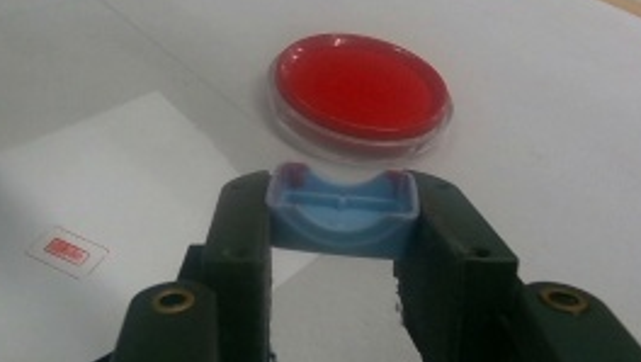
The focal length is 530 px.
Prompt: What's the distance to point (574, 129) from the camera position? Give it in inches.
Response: Approx. 10.0 in

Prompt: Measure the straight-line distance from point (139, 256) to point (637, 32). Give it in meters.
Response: Approx. 0.340 m

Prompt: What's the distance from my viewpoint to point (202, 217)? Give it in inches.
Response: Approx. 6.9 in

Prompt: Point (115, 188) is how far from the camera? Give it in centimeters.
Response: Approx. 17.9 cm

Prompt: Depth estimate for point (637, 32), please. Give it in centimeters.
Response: Approx. 34.8 cm

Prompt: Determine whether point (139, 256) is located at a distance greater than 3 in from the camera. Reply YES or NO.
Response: YES

